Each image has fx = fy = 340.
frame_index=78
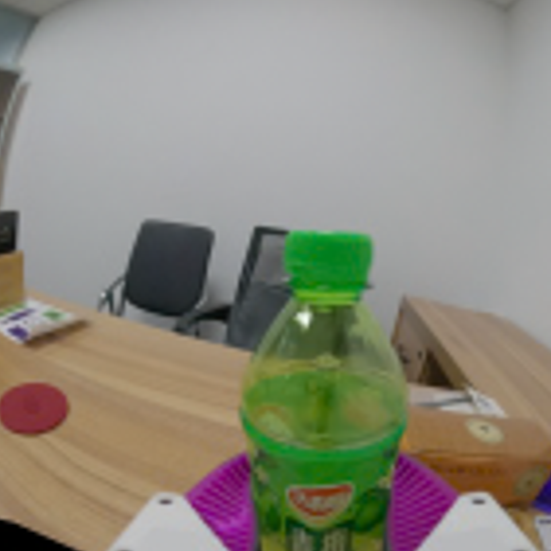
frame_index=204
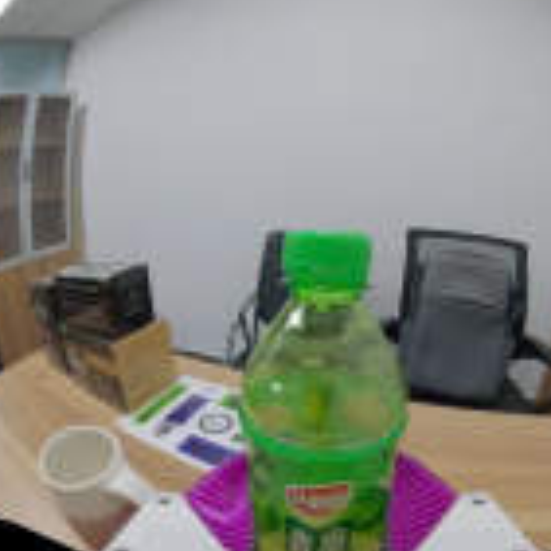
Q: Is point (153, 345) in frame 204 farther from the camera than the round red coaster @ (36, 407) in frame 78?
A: yes
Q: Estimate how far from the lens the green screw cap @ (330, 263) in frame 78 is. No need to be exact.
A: about 0.1 m
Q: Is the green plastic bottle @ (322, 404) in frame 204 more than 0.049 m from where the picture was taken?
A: yes
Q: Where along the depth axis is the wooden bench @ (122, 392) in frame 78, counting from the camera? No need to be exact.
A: about 0.3 m
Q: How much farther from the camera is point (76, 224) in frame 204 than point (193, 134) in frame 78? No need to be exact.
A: 0.6 m
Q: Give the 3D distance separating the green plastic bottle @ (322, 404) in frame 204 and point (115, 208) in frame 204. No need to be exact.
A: about 2.2 m
